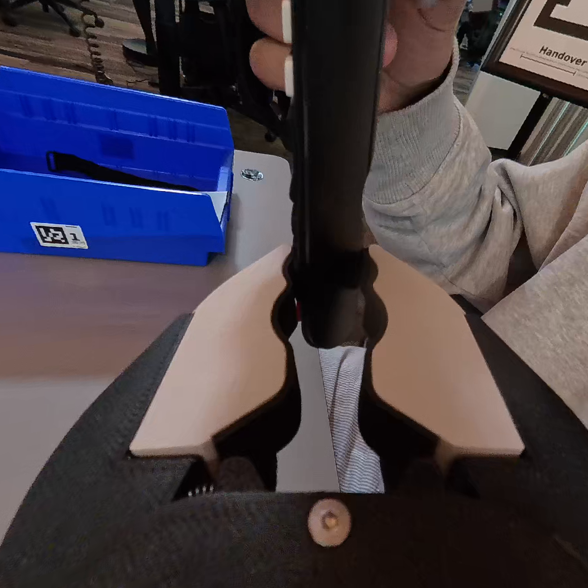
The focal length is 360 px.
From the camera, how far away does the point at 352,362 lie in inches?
17.96

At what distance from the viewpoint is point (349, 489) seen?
35.5cm

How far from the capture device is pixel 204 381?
0.079 metres

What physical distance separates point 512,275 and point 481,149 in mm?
136

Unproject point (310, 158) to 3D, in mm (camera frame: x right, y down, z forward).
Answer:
(5, -34, 89)

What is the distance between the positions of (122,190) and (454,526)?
0.348 metres

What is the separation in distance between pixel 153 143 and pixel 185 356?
49.4cm

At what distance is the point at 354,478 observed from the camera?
0.360 metres

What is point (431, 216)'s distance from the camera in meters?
0.278

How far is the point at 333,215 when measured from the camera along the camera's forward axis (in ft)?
0.322

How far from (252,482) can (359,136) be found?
0.076m

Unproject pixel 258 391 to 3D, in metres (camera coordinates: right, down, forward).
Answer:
(-0.006, 0.019, 0.075)

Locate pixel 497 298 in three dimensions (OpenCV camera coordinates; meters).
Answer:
(0.210, 0.003, 0.349)

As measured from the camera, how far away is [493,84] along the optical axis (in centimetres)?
246.3

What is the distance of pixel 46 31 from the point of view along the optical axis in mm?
2827

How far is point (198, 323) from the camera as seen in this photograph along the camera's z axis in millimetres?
94
